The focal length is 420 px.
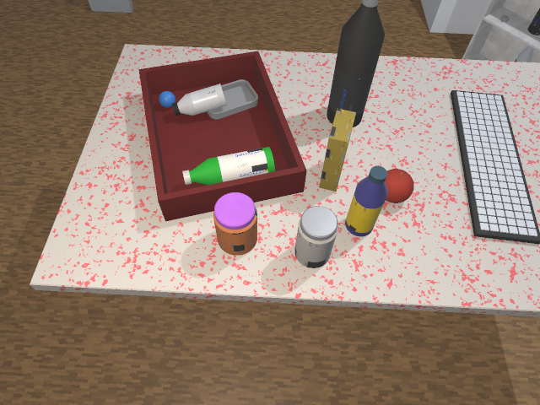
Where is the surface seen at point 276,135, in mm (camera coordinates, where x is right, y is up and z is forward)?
(15, 160, 993)

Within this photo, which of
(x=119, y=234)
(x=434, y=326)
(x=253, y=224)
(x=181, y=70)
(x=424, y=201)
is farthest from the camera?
(x=434, y=326)

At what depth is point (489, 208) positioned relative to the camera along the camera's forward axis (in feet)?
2.850

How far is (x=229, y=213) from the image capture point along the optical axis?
2.421ft

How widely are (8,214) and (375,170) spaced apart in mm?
1502

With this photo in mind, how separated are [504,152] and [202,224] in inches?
27.88

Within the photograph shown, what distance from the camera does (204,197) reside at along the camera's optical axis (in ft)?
2.712

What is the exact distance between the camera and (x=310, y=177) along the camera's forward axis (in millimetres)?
928

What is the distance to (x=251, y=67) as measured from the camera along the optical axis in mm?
1077

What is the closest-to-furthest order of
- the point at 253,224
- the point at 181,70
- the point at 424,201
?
the point at 253,224 < the point at 424,201 < the point at 181,70

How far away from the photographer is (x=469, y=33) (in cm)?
231.6

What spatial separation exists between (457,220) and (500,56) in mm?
1686

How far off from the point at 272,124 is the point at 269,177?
0.222 meters

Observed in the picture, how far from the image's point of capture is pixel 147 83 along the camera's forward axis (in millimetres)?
996

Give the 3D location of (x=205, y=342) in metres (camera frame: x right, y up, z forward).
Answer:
(-0.211, -0.456, 1.356)

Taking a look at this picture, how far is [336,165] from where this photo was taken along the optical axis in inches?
32.97

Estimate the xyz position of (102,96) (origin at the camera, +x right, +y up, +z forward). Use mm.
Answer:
(-804, 508, 1993)

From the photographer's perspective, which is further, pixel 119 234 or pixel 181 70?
pixel 181 70

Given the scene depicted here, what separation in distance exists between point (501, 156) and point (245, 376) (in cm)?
95.6

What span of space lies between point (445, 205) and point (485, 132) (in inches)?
9.53

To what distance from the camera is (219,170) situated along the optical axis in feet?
2.824

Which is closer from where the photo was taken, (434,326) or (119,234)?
(119,234)

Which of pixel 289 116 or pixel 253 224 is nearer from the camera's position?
pixel 253 224
